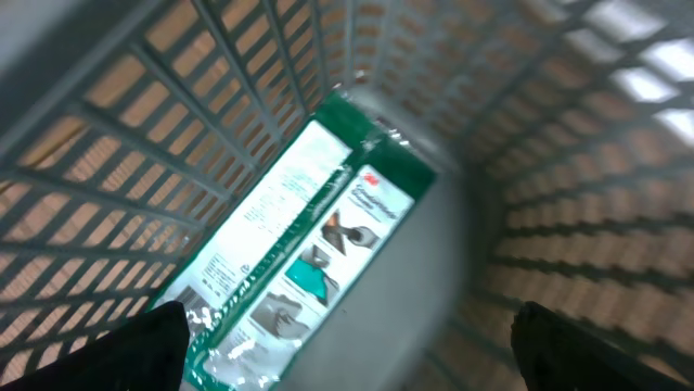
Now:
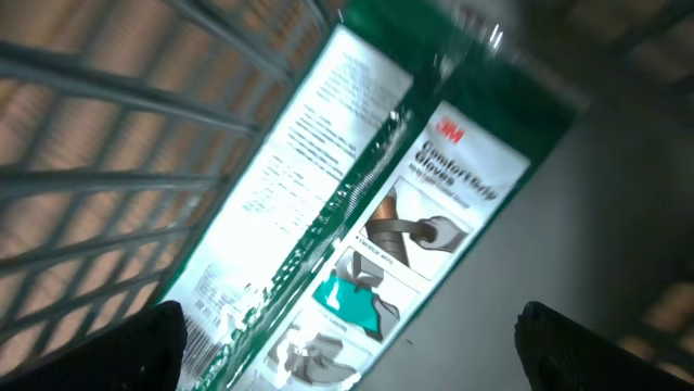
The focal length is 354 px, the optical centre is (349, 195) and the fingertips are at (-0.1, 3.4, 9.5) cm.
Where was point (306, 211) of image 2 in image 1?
[285, 219]
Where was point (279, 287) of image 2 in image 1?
[263, 268]
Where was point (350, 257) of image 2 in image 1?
[311, 248]
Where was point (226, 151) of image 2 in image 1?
[241, 178]
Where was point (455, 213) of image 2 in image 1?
[373, 225]
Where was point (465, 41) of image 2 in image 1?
[380, 134]
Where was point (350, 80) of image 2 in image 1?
[317, 148]
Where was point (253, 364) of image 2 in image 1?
[239, 322]
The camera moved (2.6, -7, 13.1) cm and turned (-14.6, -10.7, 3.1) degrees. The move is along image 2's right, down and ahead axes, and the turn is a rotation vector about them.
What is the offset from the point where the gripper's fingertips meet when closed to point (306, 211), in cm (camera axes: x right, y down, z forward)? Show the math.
In image 1: (285, 219)
Lens distortion: small
Corrected for the turn = (285, 219) rotated by (14.6, 10.7, -3.1) degrees = (351, 130)
Parallax in y = 130 - 211 = -81 px
Pixels from centre = 130 - 195 = -65 px
Depth = (focal length × move down - pixels from centre × move ahead) / parallax = (354 × (-7) - (-65) × 13.1) / (-81) = (-2478 - (-851.5)) / (-81) = -1626.5 / (-81) = 20.1 cm
Right of the camera = (x - centre x) × depth / focal length = (306 - 349) × 20.1 / 354 = -2.4 cm
Down from the camera = (y - centre y) × depth / focal length = (211 - 195) × 20.1 / 354 = 0.9 cm
Offset = (right, down, depth) - fingertips = (-2.4, 0.9, 20.1) - (-0.1, 3.4, 9.5) = (-2.3, -2.5, 10.6) cm
Is that point where the fingertips would close? no
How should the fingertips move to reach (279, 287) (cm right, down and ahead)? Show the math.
In image 1: (263, 268)
Lens distortion: small
Corrected for the turn = (263, 268) rotated by (14.6, 10.7, -3.1) degrees = (334, 178)
Parallax in y = 178 - 287 = -109 px
Pixels from centre = 178 - 195 = -17 px
Depth = (focal length × move down - pixels from centre × move ahead) / parallax = (354 × (-7) - (-17) × 13.1) / (-109) = (-2478 - (-222.7)) / (-109) = -2255.3 / (-109) = 20.7 cm
Right of the camera = (x - centre x) × depth / focal length = (279 - 349) × 20.7 / 354 = -4.1 cm
Down from the camera = (y - centre y) × depth / focal length = (287 - 195) × 20.7 / 354 = 5.4 cm
Offset = (right, down, depth) - fingertips = (-4.1, 5.4, 20.7) - (-0.1, 3.4, 9.5) = (-4.0, 2.0, 11.2) cm
Is that point where the fingertips would close? no
